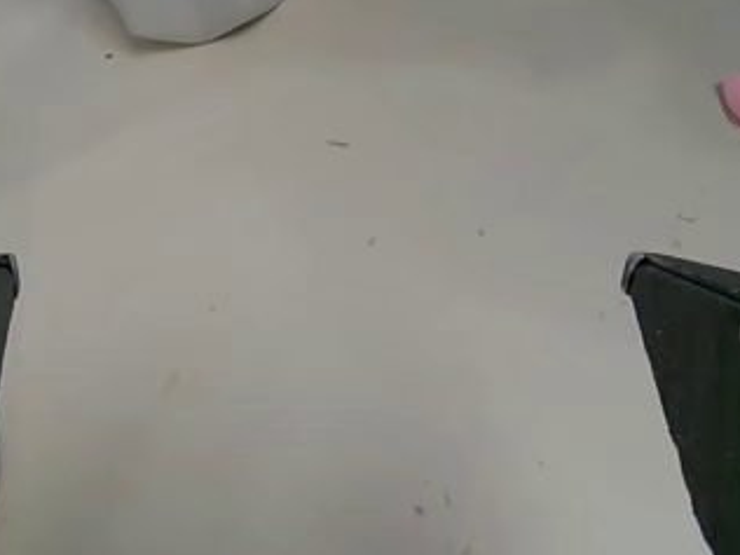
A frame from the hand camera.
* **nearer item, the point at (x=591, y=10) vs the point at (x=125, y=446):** the point at (x=125, y=446)
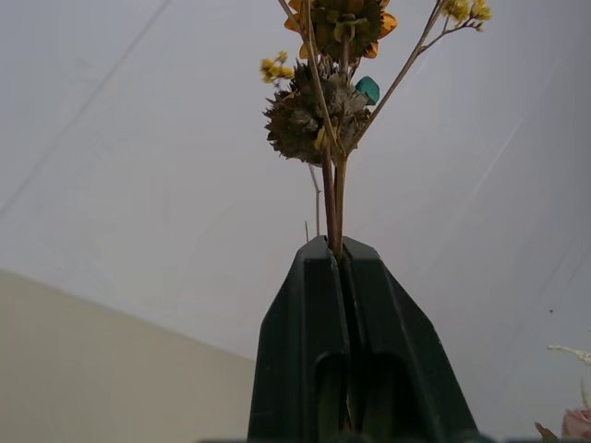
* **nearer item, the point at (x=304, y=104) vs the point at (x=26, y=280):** the point at (x=304, y=104)
